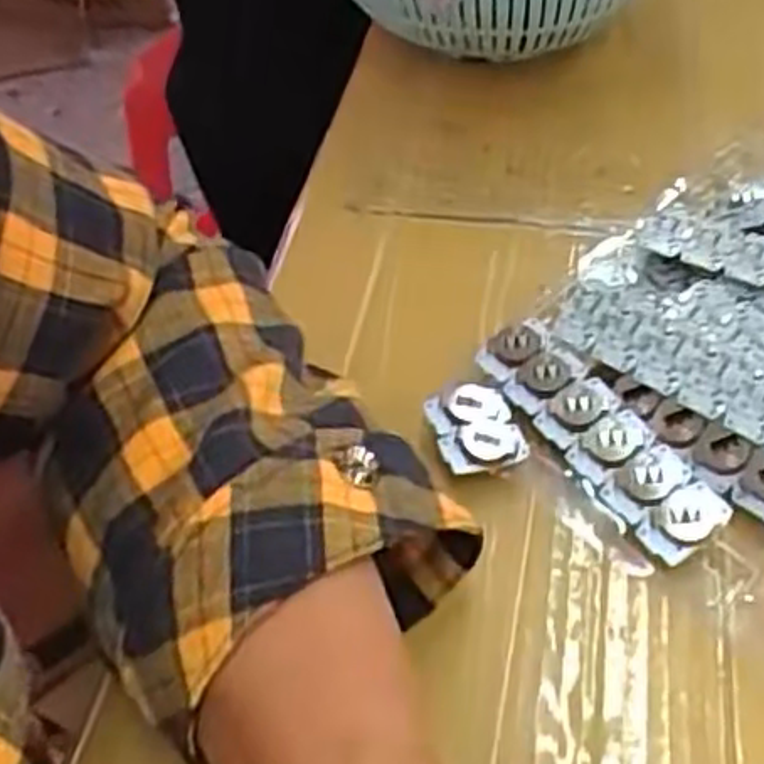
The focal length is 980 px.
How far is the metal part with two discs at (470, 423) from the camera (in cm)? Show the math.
Endpoints: (461, 383), (495, 472)
Physical span ≈ 3.4 cm
Apparent span = √((495 - 461)² + (472 - 383)²) = 95 px
Distance from the camera = focal length × physical span / apparent span = 980 × 3.4 / 95 = 35.1 cm
